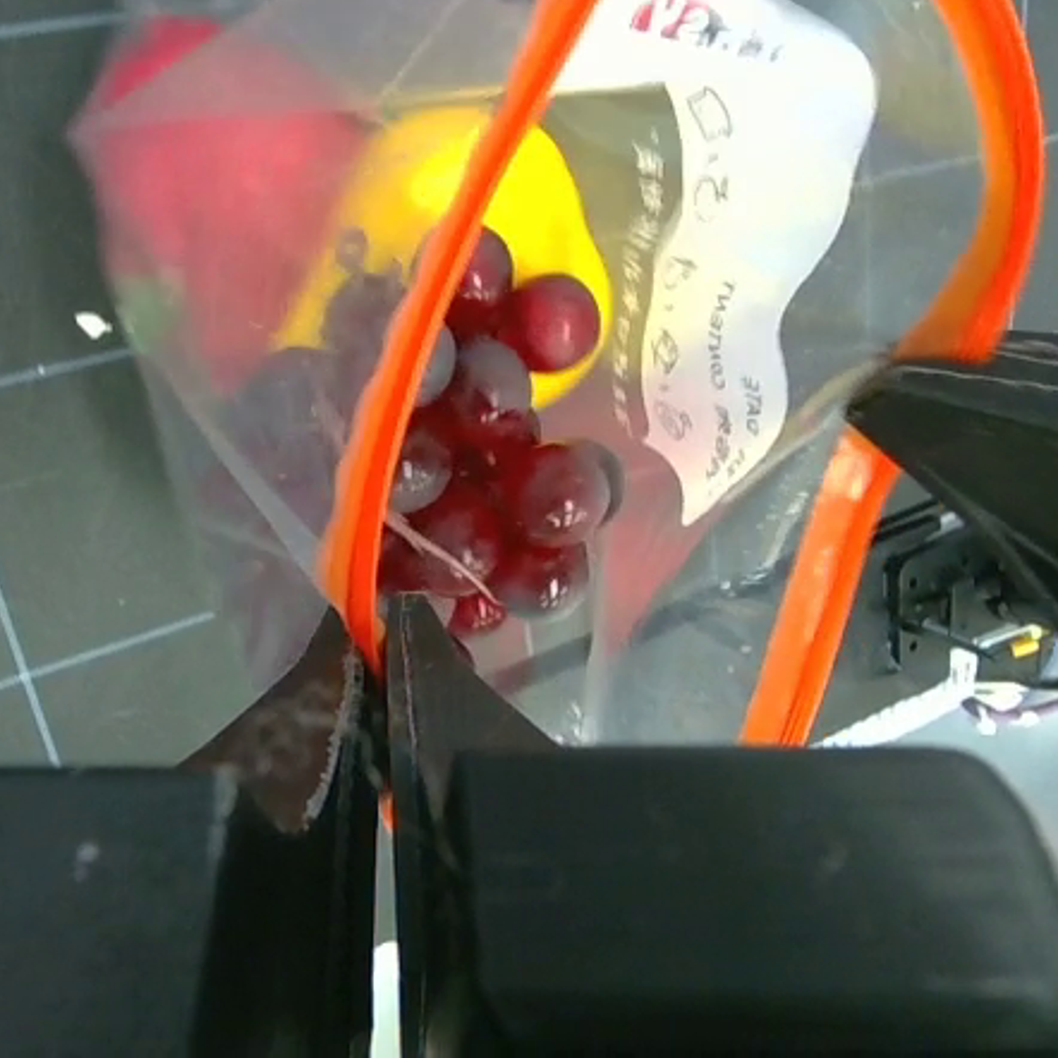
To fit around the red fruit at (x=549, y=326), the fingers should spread 1.9 cm.
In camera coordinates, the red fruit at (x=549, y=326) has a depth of 18.3 cm.
